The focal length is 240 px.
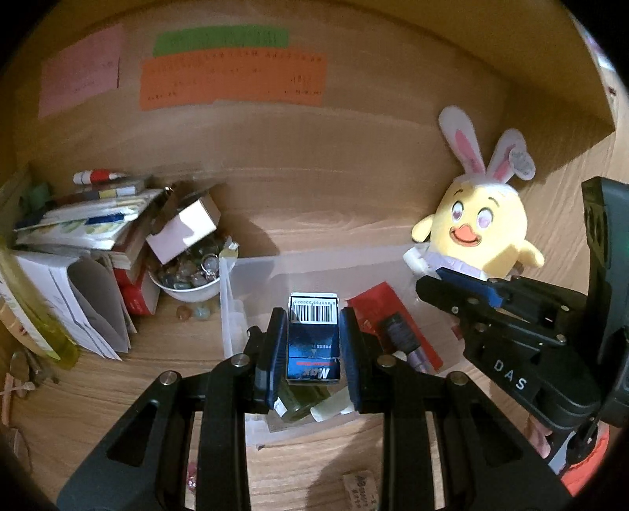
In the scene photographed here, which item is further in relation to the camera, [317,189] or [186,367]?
[317,189]

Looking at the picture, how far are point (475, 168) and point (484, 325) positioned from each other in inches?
11.45

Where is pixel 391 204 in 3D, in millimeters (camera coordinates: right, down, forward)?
(117, -74, 346)

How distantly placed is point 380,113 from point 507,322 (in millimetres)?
265

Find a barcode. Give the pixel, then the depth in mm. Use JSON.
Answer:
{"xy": [313, 310], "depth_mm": 125}

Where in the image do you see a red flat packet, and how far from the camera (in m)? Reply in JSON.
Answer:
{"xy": [377, 299], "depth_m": 0.265}

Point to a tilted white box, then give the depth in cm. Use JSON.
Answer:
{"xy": [185, 228], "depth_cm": 20.8}

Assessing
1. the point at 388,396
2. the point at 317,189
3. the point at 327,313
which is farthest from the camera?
the point at 317,189

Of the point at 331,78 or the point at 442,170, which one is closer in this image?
the point at 331,78

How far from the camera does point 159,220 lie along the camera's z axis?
182 millimetres

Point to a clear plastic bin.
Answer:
[252, 271]

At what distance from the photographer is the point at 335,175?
29.5 cm

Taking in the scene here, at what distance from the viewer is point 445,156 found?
12.22 inches

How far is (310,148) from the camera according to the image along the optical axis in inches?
10.45

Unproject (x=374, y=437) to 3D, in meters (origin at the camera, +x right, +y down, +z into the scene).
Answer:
(0.055, 0.165, 0.167)

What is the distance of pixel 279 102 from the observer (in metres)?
0.223

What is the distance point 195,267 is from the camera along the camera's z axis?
224 mm

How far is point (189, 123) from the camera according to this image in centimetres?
20.8

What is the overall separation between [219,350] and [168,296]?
0.104 metres

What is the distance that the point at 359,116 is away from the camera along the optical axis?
25.2 cm

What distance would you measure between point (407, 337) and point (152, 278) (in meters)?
0.268

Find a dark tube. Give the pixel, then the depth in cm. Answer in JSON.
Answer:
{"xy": [399, 334], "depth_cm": 22.1}
